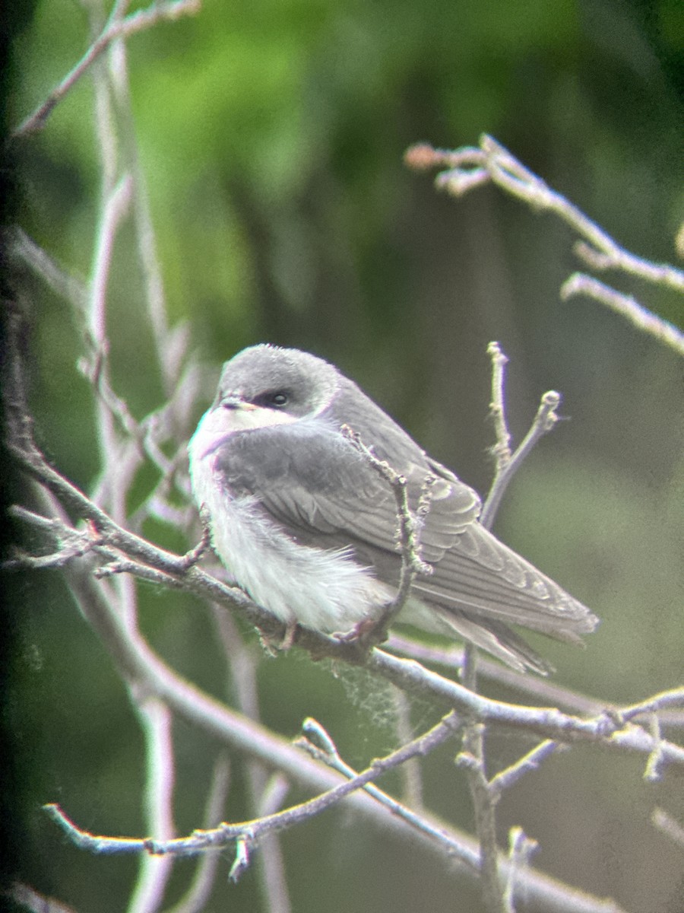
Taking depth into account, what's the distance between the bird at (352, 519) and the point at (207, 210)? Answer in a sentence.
It's about 0.125 m.
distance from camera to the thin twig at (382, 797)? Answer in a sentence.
I'd say 0.398 m.
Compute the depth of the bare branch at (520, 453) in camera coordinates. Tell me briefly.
0.403 m from the camera.
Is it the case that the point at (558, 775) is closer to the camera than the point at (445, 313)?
yes
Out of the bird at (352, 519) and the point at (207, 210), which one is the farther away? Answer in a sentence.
It's the point at (207, 210).
